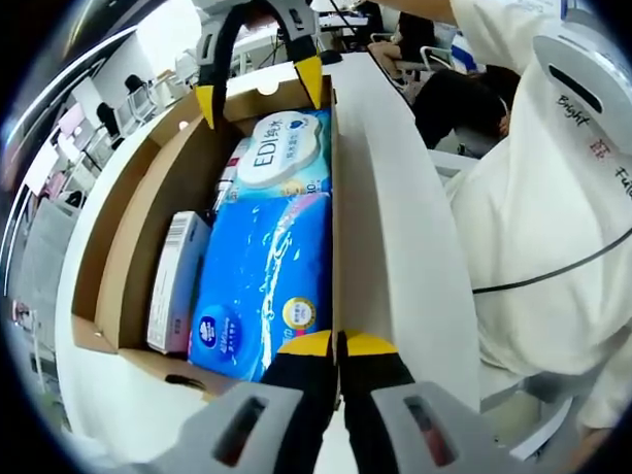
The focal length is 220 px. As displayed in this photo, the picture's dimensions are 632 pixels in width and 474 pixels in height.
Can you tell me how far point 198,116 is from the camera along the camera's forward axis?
0.229 meters

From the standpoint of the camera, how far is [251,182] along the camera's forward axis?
0.169m

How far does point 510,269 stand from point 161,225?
0.319 meters

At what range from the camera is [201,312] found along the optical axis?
0.128 m

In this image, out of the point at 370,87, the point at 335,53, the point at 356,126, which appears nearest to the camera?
the point at 356,126

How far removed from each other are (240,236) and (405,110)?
312mm

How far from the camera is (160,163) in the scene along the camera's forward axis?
0.207m

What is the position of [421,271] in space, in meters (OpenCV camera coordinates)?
(0.090, 0.030, 0.171)

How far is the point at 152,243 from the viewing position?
144mm

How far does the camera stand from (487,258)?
6.50 inches

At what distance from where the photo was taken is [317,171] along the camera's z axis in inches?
6.75

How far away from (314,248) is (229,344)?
0.269 feet

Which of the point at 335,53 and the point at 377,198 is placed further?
the point at 335,53

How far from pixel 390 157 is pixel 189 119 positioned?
0.282 meters

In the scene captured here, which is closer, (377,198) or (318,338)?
(318,338)

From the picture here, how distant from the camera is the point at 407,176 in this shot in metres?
0.220

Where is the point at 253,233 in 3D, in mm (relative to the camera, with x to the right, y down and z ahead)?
(-44, -3, 148)

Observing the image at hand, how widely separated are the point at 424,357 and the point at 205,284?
0.573 ft

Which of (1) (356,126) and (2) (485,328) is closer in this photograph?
(2) (485,328)

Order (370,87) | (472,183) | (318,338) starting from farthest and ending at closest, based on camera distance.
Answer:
1. (370,87)
2. (472,183)
3. (318,338)

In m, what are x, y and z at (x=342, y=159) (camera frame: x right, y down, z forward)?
(0.031, -0.094, 0.249)

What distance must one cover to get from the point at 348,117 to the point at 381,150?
9.4 cm

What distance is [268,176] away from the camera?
16.7cm
